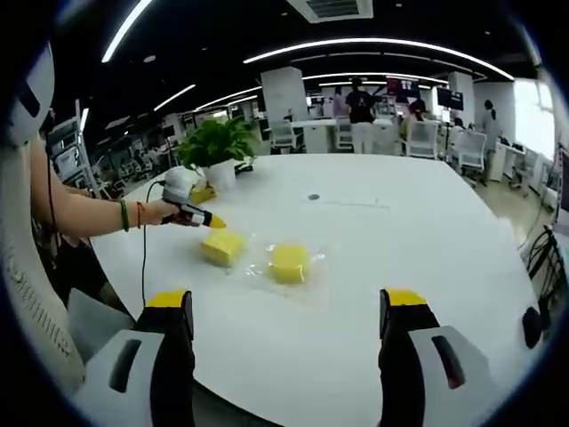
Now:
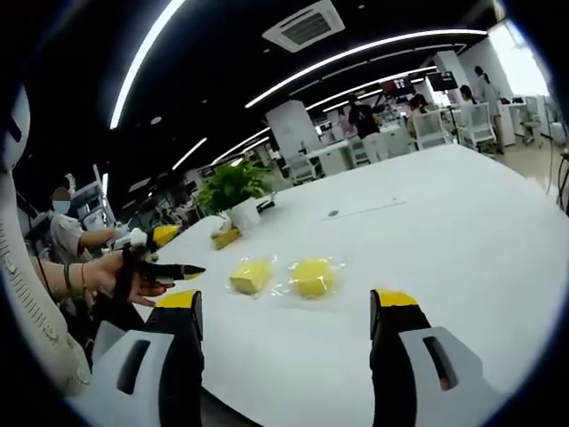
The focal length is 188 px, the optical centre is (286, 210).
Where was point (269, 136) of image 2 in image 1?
[258, 95]
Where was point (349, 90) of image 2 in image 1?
[353, 73]
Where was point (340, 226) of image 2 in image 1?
[320, 213]
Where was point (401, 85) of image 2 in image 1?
[407, 87]
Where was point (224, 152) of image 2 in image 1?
[209, 102]
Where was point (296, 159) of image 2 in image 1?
[280, 125]
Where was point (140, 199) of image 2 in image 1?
[115, 137]
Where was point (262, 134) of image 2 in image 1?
[252, 92]
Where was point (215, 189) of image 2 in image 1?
[197, 145]
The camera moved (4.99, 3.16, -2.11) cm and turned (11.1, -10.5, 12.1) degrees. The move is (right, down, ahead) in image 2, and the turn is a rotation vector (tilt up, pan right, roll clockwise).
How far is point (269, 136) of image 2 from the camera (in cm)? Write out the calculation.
In image 1: (258, 95)
Lens distortion: too large to triangulate
Estimated depth ≈ 560.4 cm
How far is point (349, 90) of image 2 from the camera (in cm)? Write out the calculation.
In image 1: (353, 73)
Lens distortion: too large to triangulate
Estimated depth ≈ 489.6 cm
